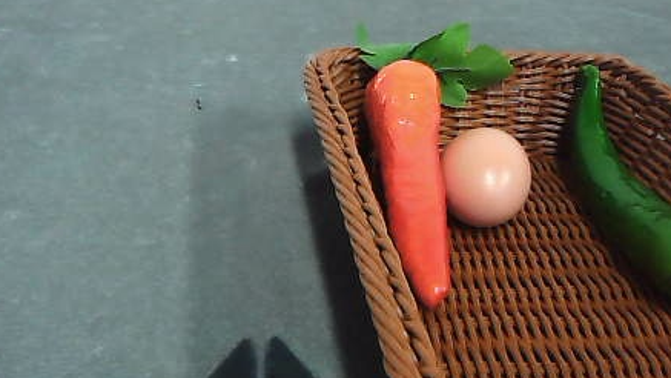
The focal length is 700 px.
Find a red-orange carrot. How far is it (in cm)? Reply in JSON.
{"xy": [401, 92], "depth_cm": 35.0}
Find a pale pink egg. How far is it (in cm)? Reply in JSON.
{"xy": [484, 165], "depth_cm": 33.0}
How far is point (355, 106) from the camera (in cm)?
38.7
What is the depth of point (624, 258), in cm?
33.0
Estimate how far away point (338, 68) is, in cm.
38.4
